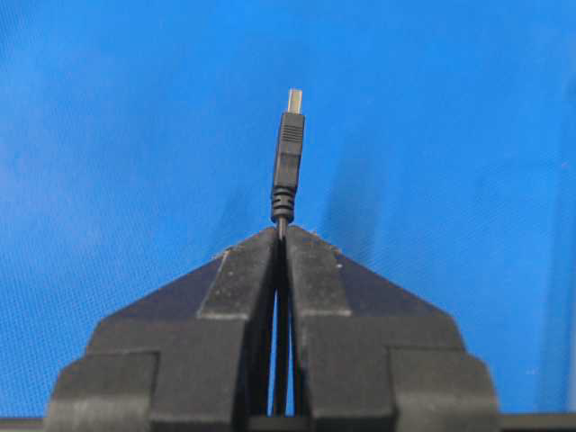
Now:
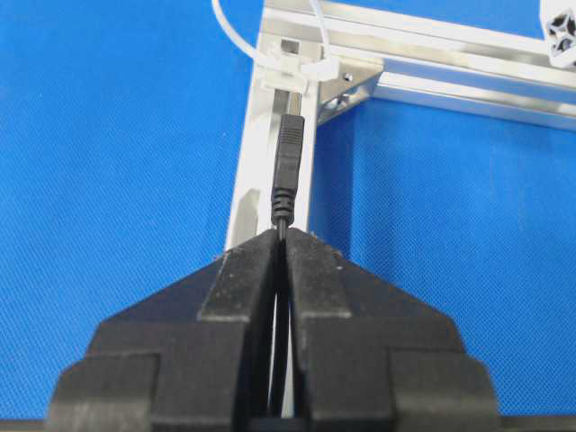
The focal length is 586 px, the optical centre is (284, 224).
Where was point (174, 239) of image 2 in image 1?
[553, 245]
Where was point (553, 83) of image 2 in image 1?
out of view
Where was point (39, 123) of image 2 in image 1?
[390, 98]
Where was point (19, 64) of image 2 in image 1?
[363, 34]
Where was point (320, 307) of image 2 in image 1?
on the gripper
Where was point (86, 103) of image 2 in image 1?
[439, 82]
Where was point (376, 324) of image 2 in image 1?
on the gripper
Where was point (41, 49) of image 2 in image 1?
[385, 21]
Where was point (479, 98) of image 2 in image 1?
out of view
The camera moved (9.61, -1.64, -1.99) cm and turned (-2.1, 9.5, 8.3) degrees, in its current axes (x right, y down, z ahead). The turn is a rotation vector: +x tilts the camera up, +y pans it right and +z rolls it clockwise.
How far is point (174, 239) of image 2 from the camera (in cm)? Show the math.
In image 1: (553, 245)
Lens distortion: small
Corrected for the turn = (553, 245) rotated by (2.1, -9.5, -8.3) degrees = (442, 193)
Parallax in x = 442 - 174 = 268 px
Pixels from centre = 442 - 284 = 158 px
Depth = (focal length · move right - pixels from centre · move ahead) / parallax = (586 · 9.61 - 158 · (-1.99)) / 268 = (5631.46 - (-314.42)) / 268 = 5945.88 / 268 = 22.2 cm
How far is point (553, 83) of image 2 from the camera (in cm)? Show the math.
In image 1: out of view, so can't triangulate
Estimated depth ≈ 24.5 cm
